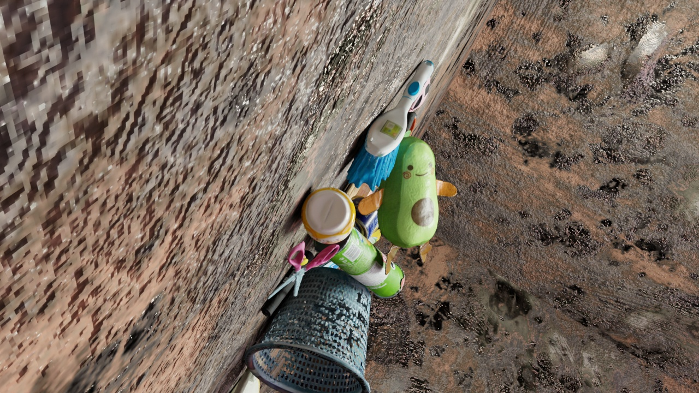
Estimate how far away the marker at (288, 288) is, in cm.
79.2
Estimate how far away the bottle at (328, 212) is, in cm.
61.5
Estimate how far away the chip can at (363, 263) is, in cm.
87.1
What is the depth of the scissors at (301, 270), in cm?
73.8
